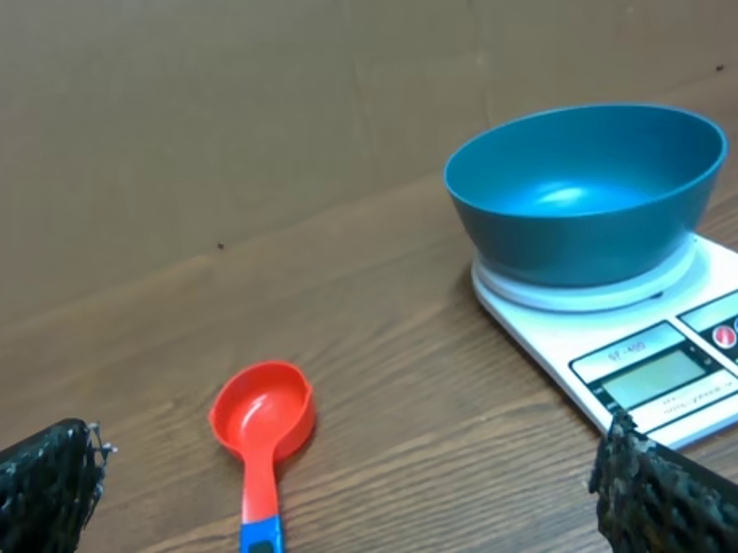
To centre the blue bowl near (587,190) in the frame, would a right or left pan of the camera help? Right.
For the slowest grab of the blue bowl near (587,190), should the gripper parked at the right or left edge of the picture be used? Left.
